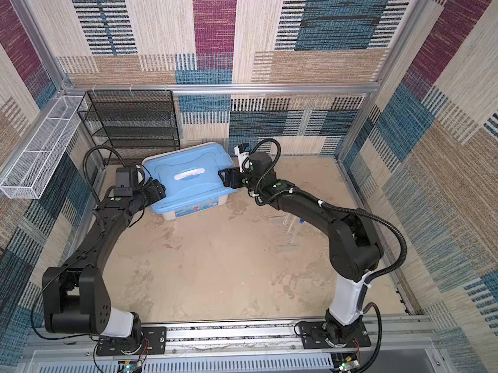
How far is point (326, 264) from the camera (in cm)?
89.5
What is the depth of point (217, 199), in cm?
100.0
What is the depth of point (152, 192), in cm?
78.1
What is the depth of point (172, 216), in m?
0.990
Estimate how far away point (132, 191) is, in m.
0.663
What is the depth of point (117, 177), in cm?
66.0
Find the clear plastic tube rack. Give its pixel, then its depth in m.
(285, 234), 0.971 m
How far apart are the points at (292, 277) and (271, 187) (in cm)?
37.0
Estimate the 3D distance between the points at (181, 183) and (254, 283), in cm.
43.2
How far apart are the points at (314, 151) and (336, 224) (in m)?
0.825
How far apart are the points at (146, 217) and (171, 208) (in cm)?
22.4
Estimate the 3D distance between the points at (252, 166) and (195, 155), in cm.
31.8
